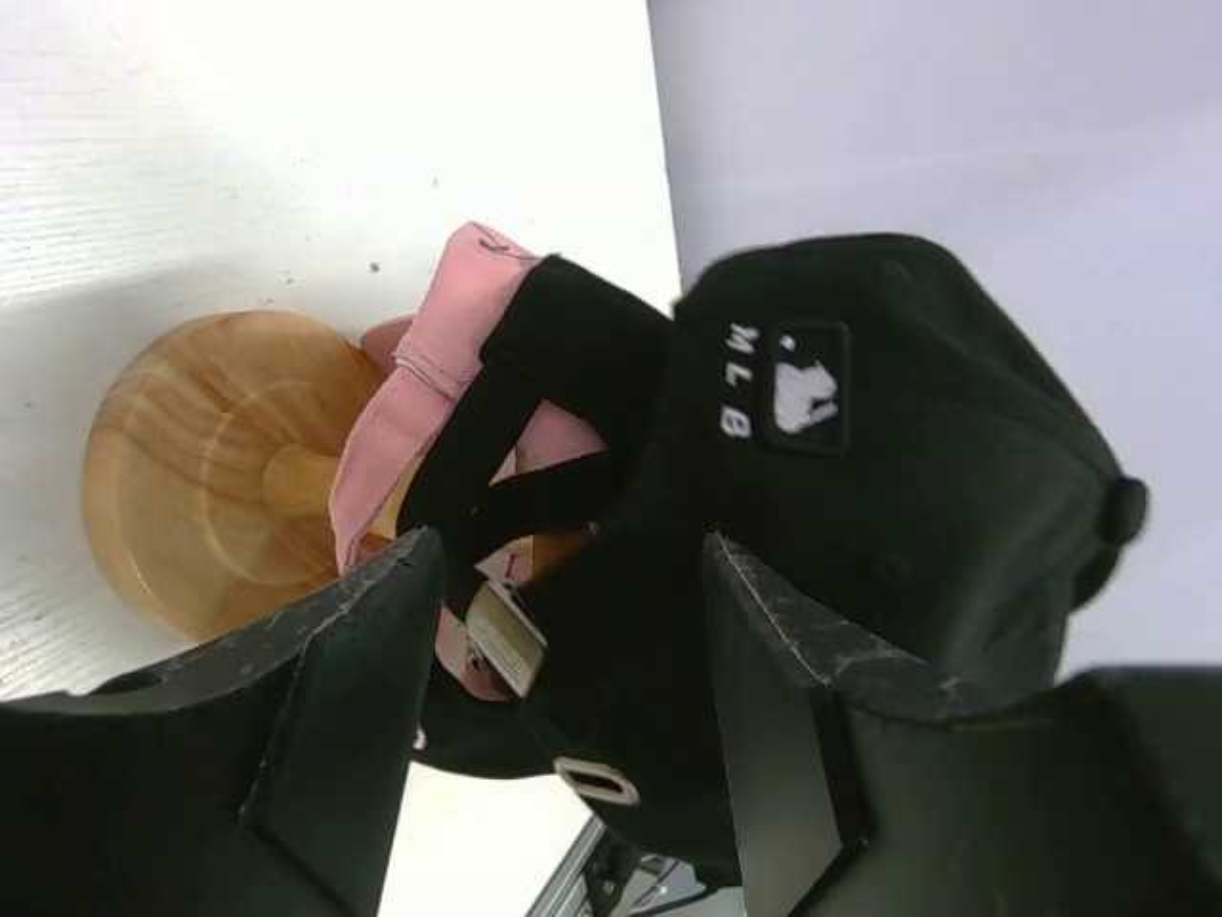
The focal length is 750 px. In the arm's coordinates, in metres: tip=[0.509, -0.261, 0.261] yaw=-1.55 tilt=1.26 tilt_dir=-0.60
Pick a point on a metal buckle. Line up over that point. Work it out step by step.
Metal buckle: pixel (503, 635)
Where the gripper would land: (12, 512)
Offset right in the picture ≈ 0.020 m
Offset up in the picture ≈ -0.024 m
Picture right, in the arm's axes = (cos(yaw), sin(yaw)) = (cos(-1.55), sin(-1.55)) = (0.021, -1.000)
Picture up, in the arm's axes = (-sin(yaw), cos(yaw)) = (1.000, 0.021)
Move = offset right × picture right + offset up × picture up = 0.020 × (0.021, -1.000) + (-0.024) × (1.000, 0.021) = (-0.024, -0.021) m
Target = tip + move = (0.509, -0.261) + (-0.024, -0.021) = (0.485, -0.282) m
Distance to move = √((-0.024)² + (-0.021)²) = 0.032 m
Lined up already (within 0.02 m)? 0.032 ≥ 0.02, so no
